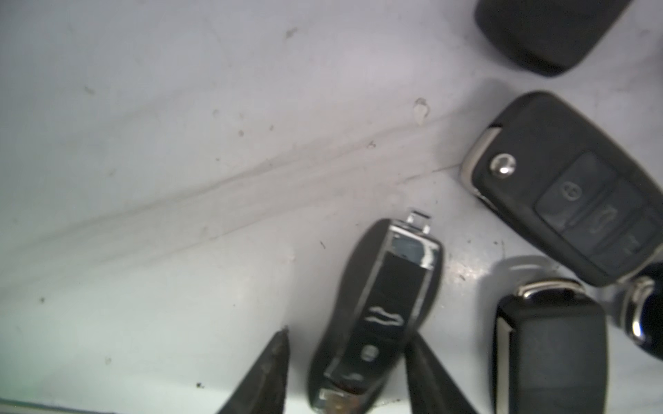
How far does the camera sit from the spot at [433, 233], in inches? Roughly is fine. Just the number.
3

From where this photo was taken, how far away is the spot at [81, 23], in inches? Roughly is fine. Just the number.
3

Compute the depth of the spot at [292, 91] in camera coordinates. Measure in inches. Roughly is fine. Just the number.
3

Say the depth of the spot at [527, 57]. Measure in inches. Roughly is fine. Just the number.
3

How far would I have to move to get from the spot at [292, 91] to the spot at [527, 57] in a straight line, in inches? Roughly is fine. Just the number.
3

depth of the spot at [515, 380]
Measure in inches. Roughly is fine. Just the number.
3

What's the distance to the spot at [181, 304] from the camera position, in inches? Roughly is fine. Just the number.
4

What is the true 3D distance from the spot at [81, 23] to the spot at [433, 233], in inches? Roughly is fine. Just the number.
5

